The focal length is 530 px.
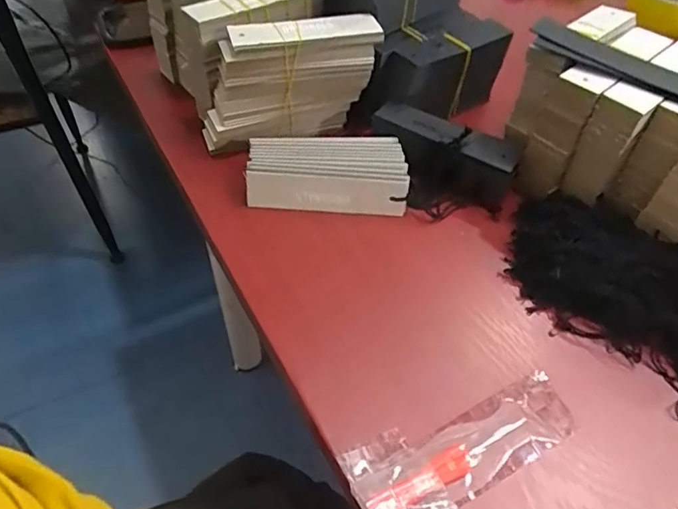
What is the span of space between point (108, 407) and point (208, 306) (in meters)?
0.282

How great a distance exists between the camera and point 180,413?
116.5 centimetres

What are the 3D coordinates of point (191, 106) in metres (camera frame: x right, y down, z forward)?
(-0.143, -0.143, 0.513)

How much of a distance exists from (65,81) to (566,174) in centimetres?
94.6

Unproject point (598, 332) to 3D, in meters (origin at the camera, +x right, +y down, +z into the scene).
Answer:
(0.180, 0.054, 0.368)

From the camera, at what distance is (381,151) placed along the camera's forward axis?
44.2 centimetres

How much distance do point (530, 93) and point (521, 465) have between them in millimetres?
288

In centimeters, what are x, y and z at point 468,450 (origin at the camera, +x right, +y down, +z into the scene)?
(7.4, 11.2, 30.7)

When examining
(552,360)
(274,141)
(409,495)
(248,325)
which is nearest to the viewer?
(409,495)

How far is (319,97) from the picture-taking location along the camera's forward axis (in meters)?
0.474

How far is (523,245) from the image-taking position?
402 millimetres

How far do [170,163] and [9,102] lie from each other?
0.810 meters

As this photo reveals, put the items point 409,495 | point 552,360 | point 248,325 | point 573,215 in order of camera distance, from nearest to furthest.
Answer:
point 409,495 → point 552,360 → point 573,215 → point 248,325

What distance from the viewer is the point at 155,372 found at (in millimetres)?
1207

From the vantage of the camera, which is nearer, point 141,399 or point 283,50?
point 283,50

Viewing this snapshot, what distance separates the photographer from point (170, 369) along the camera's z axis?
120.6 centimetres

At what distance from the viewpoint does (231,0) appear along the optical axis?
0.456m

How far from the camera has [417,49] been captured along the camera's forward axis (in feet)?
1.563

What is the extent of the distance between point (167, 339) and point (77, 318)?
0.242 m

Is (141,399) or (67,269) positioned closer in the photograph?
(141,399)

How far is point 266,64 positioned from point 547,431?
33.8cm

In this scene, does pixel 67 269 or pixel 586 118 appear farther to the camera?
pixel 67 269

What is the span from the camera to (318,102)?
477 millimetres
